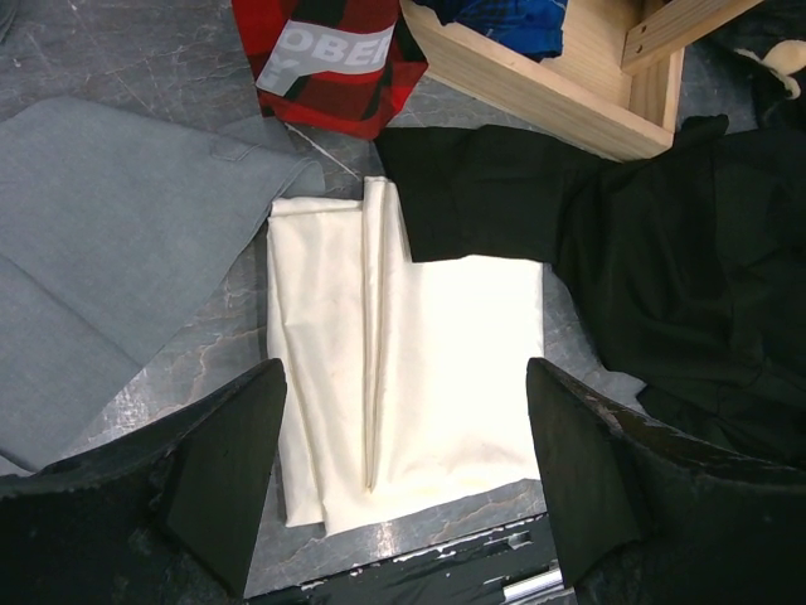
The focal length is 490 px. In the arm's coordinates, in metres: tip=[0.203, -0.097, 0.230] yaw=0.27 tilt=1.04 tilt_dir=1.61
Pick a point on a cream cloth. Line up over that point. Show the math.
Cream cloth: pixel (404, 356)
Where the gripper would land: (297, 363)
Offset right in the picture ~ 0.078 m
Offset up in the picture ~ 0.005 m
Picture right, in the arm's axes = (cos(yaw), sin(yaw)) = (cos(0.27), sin(0.27)) = (0.964, 0.267)
Picture up, in the arm's axes = (-sin(yaw), cos(yaw)) = (-0.267, 0.964)
Move = offset right * picture right + offset up * picture up = 0.078 * (0.964, 0.267) + 0.005 * (-0.267, 0.964) = (0.074, 0.026) m
New position = tip + move = (0.203, -0.097) + (0.074, 0.026) = (0.277, -0.071) m
Length of the move = sqrt(0.074**2 + 0.026**2) = 0.078 m
Already lined up (within 0.02 m)? 0.078 >= 0.02, so no
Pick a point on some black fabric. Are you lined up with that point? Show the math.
Black fabric: pixel (675, 248)
Where the gripper would land: (297, 363)
Offset right in the picture ~ 0.321 m
Offset up in the picture ~ 0.097 m
Picture right, in the arm's axes = (cos(yaw), sin(yaw)) = (cos(0.27), sin(0.27)) = (0.964, 0.267)
Picture up, in the arm's axes = (-sin(yaw), cos(yaw)) = (-0.267, 0.964)
Move = offset right * picture right + offset up * picture up = 0.321 * (0.964, 0.267) + 0.097 * (-0.267, 0.964) = (0.284, 0.179) m
New position = tip + move = (0.203, -0.097) + (0.284, 0.179) = (0.487, 0.082) m
Length of the move = sqrt(0.284**2 + 0.179**2) = 0.336 m
Lined up (within 0.02 m)? 0.336 >= 0.02, so no
